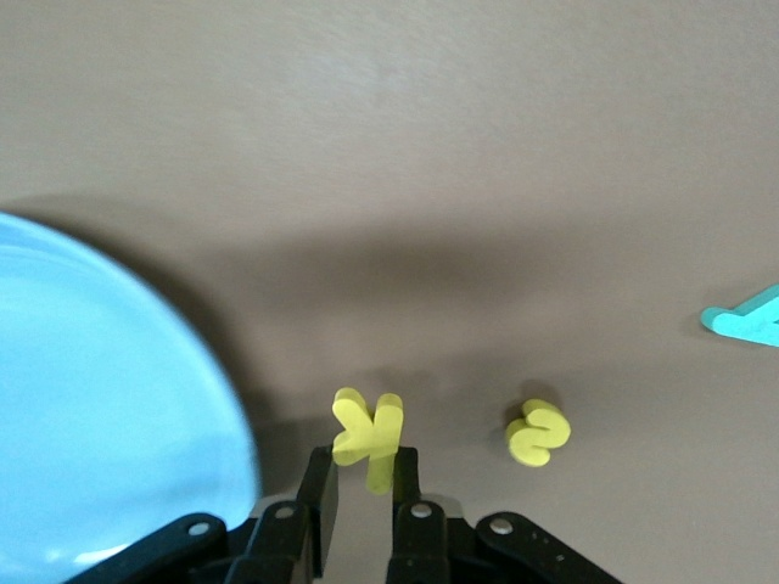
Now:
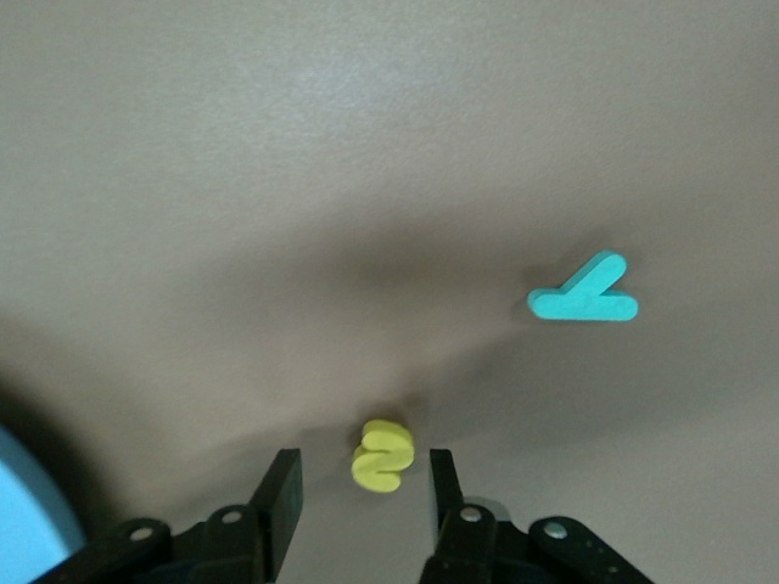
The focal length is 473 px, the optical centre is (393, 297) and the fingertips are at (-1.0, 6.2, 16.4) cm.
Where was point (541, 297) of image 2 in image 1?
[721, 315]
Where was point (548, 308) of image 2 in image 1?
[724, 325]
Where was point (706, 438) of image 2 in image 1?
out of view
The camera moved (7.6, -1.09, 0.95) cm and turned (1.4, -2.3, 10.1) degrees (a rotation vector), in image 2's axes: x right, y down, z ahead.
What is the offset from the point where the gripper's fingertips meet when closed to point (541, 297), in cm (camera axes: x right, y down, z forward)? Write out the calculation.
Match in image 1: (721, 315)
Lens distortion: small
Corrected for the turn = (721, 315) rotated by (-1.4, 2.3, -10.1) degrees = (749, 266)
Disparity in x = 749 - 541 = 208 px
Pixels from centre = 749 - 393 = 356 px
Depth = (focal length * move right - pixels from centre * move ahead) / disparity = (473 * 7.6 - 356 * 0.95) / 208 = (3594.8 - 338.2) / 208 = 3256.6 / 208 = 15.7 cm
Right of the camera = (x - centre x) * depth / focal length = (541 - 393) * 15.7 / 473 = 4.9 cm
Down from the camera = (y - centre y) * depth / focal length = (297 - 297) * 15.7 / 473 = 0.0 cm
Offset = (right, down, depth) - fingertips = (4.9, 0.0, 15.7) - (-1.0, 6.2, 16.4) = (5.9, -6.2, -0.7) cm
If I closed now, would that point be between the fingertips? no
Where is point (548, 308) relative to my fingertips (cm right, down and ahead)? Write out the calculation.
Match in image 1: (724, 325)
Lens distortion: small
Corrected for the turn = (724, 325) rotated by (-1.4, 2.3, -10.1) degrees = (754, 276)
Disparity in x = 754 - 548 = 206 px
Pixels from centre = 754 - 393 = 361 px
Depth = (focal length * move right - pixels from centre * move ahead) / disparity = (473 * 7.6 - 361 * 0.95) / 206 = (3594.8 - 342.95) / 206 = 3251.85 / 206 = 15.8 cm
Right of the camera = (x - centre x) * depth / focal length = (548 - 393) * 15.8 / 473 = 5.2 cm
Down from the camera = (y - centre y) * depth / focal length = (308 - 297) * 15.8 / 473 = 0.4 cm
Offset = (right, down, depth) - fingertips = (5.2, 0.4, 15.8) - (-1.0, 6.2, 16.4) = (6.2, -5.8, -0.6) cm
If I closed now, would that point be between the fingertips? no
